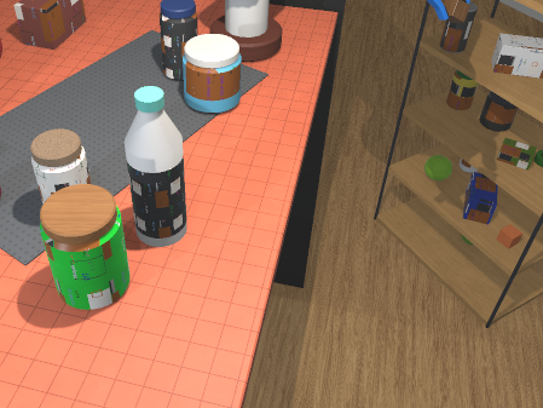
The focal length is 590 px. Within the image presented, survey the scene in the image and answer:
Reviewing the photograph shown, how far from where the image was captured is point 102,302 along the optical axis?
626 millimetres

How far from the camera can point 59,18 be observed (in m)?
1.02

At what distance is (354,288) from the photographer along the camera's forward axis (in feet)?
6.13

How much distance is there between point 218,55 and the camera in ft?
2.78

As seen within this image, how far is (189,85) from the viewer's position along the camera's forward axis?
2.882ft

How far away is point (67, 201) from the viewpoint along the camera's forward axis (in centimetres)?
58.4

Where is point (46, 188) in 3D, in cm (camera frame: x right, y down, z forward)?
(-26.4, -1.8, 67.4)

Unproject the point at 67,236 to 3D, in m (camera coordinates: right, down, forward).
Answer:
(-0.195, 0.031, 0.554)

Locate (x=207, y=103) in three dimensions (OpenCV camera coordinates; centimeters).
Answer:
(-9.7, -15.3, 88.5)

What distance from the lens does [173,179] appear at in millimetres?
644

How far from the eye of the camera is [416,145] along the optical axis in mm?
2411

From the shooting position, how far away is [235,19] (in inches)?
39.28
